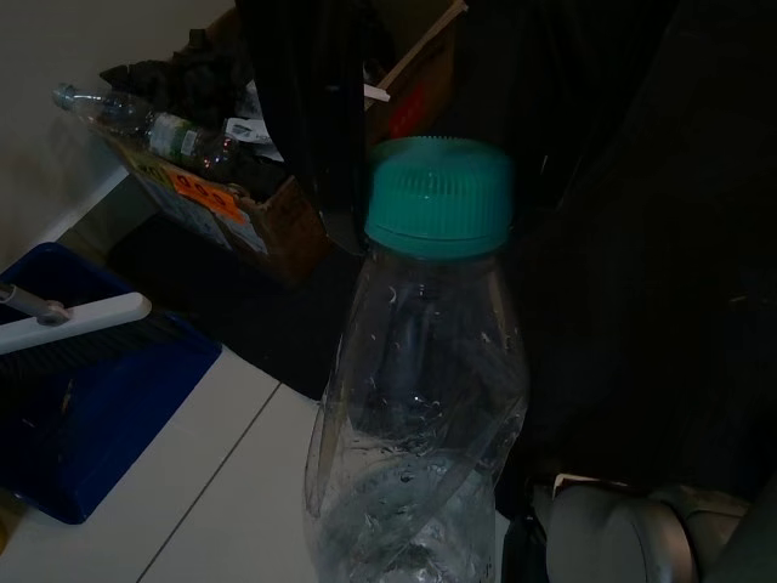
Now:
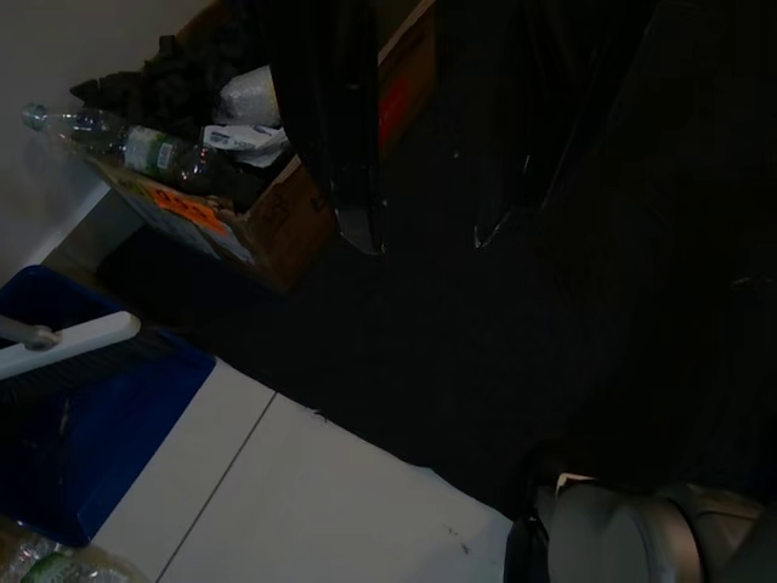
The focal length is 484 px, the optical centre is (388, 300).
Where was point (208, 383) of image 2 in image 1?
[212, 370]
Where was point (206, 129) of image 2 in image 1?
[229, 121]
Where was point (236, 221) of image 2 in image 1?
[255, 209]
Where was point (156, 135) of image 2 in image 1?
[181, 122]
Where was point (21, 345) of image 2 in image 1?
[33, 319]
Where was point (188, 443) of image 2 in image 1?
[190, 428]
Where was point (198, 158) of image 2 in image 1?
[221, 147]
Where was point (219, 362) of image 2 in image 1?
[225, 350]
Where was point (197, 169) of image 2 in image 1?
[219, 158]
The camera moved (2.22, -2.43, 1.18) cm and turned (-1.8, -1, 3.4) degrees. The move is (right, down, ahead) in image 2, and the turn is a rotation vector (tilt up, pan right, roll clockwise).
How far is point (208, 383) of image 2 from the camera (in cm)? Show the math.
Match in image 1: (212, 370)
Lens distortion: small
With the camera's turn undone = (212, 370) rotated by (1.8, 1, -3.4) degrees = (226, 364)
Disparity in y = 364 - 383 = -19 px
Pixels from centre = 364 - 300 = 64 px
Depth = (focal length × move down - pixels from centre × move ahead) / disparity = (484 × (-2.43) - 64 × 1.18) / (-19) = (-1176.12 - 75.52) / (-19) = -1251.64 / (-19) = 65.9 cm
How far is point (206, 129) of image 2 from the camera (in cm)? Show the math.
Match in image 1: (229, 121)
Lens distortion: small
With the camera's turn undone = (229, 121) rotated by (1.8, 1, -3.4) degrees = (226, 114)
Disparity in x = 226 - 206 = 20 px
Pixels from centre = 226 - 388 = -162 px
Depth = (focal length × move right - pixels from centre × move ahead) / disparity = (484 × 2.22 - (-162) × 1.18) / 20 = (1074.48 - (-191.16)) / 20 = 1265.64 / 20 = 63.3 cm
